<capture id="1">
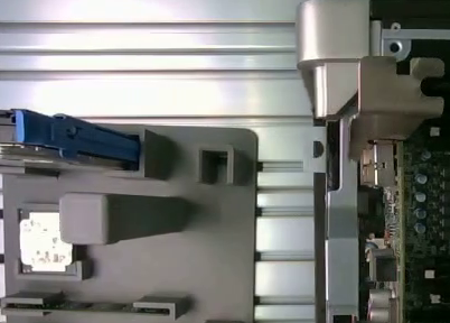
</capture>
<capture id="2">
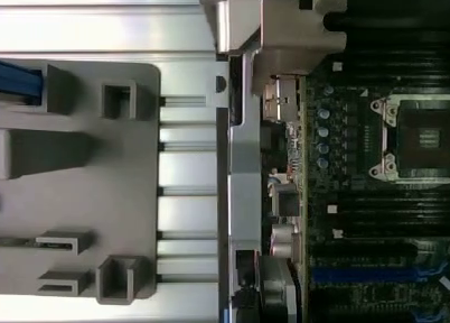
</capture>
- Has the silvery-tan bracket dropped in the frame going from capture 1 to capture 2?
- no
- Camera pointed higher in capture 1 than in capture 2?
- yes
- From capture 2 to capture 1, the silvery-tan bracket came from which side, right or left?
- left
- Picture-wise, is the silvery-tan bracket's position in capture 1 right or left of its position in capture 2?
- right
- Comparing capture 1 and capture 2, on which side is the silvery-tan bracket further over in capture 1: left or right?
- right
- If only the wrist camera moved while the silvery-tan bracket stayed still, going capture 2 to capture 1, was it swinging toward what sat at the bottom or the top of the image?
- the top
